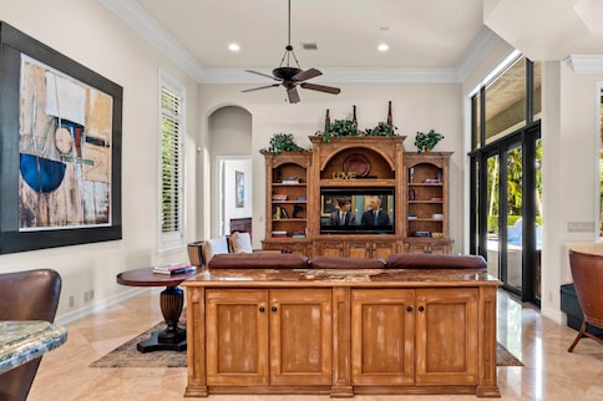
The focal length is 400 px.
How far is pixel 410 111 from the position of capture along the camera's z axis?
7339 millimetres

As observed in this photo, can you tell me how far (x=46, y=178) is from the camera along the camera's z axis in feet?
13.4

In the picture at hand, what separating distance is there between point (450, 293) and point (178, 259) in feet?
17.3

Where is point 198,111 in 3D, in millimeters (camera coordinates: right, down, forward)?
(-1917, -1681, 7792)

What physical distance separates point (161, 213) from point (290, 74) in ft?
10.2

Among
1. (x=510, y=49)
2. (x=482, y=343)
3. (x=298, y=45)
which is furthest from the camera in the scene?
(x=298, y=45)

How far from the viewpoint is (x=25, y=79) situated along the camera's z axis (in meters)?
3.85

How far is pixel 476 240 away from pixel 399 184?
1.67 meters

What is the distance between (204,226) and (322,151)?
8.95 ft

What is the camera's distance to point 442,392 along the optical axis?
8.24 feet

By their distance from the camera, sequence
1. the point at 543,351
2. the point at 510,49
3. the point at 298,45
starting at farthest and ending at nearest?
the point at 298,45 > the point at 510,49 > the point at 543,351

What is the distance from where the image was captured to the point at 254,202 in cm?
758

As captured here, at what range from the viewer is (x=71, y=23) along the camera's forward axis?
4496 millimetres

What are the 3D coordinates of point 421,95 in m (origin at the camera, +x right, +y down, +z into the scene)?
(2.27, -1.97, 7.33)

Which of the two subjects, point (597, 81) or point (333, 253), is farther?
point (333, 253)

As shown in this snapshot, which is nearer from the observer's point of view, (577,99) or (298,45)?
(577,99)

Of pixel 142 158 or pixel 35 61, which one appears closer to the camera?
pixel 35 61

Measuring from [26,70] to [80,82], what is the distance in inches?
27.2

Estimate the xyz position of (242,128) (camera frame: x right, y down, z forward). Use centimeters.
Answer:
(-116, -143, 815)

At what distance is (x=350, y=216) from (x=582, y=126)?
3.85 metres

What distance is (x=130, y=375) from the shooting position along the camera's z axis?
309cm

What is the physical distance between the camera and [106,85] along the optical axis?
4967mm

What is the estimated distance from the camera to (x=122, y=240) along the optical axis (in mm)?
5304
